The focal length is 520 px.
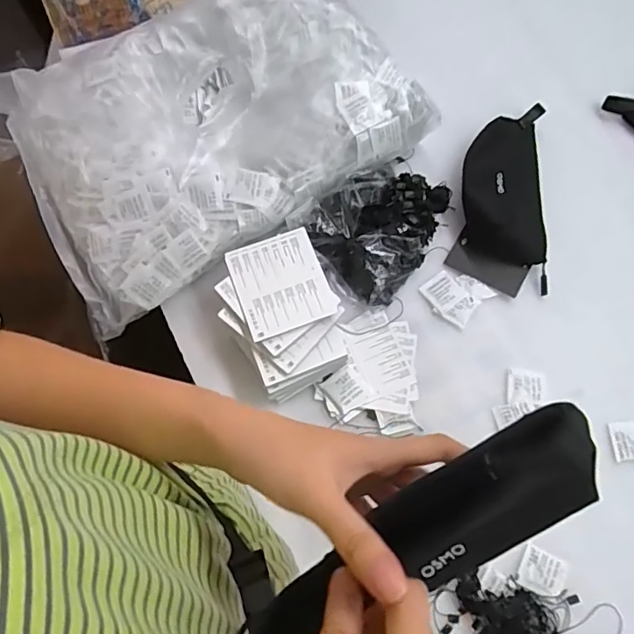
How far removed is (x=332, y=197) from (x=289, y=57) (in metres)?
0.20

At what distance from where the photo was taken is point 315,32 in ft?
2.14

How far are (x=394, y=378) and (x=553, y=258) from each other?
9.46 inches

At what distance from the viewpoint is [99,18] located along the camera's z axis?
0.77 metres

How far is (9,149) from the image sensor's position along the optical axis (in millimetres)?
882

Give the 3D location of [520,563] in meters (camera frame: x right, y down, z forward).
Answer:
(0.198, 0.239, 0.507)

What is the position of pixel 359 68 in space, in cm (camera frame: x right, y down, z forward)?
(5.0, -29.7, 62.4)

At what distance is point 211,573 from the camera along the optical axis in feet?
0.98

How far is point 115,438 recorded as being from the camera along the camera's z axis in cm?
29.7

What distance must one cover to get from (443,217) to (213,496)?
1.389 feet

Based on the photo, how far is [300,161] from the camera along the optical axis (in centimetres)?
58.9

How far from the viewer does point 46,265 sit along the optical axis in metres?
0.93

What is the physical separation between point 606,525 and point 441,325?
0.850ft

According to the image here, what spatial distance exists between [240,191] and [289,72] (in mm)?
180

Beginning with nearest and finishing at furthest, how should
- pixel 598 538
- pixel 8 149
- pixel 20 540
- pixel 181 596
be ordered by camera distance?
pixel 20 540
pixel 181 596
pixel 598 538
pixel 8 149

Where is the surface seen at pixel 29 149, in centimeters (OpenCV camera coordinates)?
(-34.1, -19.8, 61.7)

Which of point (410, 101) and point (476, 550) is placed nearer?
point (476, 550)

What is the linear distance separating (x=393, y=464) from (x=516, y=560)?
12.52 inches

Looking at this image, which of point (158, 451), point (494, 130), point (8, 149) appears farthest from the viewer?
point (8, 149)

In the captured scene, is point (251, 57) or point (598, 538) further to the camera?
point (251, 57)

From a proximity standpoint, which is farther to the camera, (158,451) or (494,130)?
(494,130)

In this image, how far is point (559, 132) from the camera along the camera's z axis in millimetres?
671

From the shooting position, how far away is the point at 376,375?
0.57 m
